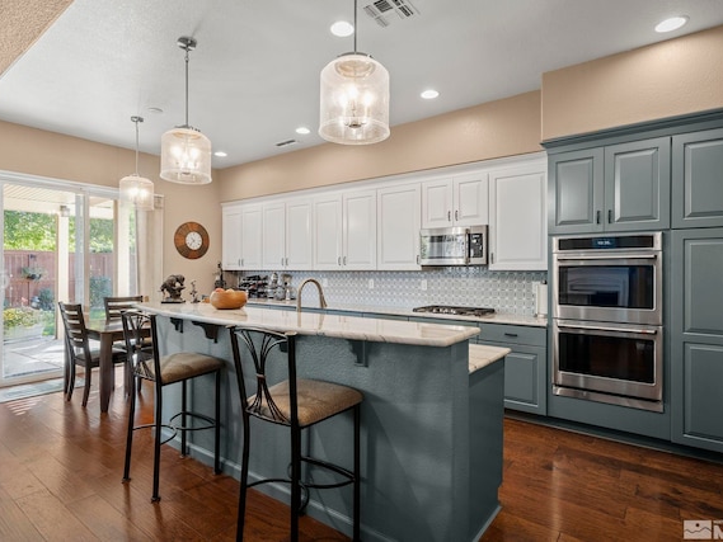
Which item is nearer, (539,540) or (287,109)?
(539,540)

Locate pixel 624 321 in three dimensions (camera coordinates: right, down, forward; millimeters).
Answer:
(1975, 382, 3175)

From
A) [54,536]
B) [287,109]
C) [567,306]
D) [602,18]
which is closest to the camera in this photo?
[54,536]

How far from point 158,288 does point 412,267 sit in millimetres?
3637

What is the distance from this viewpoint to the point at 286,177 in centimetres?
583

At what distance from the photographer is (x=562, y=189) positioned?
11.3 ft

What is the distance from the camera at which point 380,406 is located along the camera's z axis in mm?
1978

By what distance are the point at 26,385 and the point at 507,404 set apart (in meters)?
5.14

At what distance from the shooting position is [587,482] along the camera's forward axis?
8.63 feet

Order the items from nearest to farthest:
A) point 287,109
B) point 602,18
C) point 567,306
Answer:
point 602,18
point 567,306
point 287,109

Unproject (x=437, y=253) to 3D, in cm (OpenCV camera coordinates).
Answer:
(79, -19, 437)

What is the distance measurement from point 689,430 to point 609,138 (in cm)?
219

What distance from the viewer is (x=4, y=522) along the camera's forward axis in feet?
7.14

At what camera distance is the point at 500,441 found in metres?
2.27

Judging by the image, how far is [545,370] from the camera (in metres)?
3.51

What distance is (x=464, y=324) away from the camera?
3.89m

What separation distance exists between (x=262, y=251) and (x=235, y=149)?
58.4 inches

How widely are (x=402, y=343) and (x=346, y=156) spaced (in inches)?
152

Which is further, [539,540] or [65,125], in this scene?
[65,125]

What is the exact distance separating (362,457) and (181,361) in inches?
51.8

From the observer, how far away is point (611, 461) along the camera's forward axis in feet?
9.62

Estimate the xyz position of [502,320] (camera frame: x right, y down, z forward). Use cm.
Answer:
(125, 44, 374)
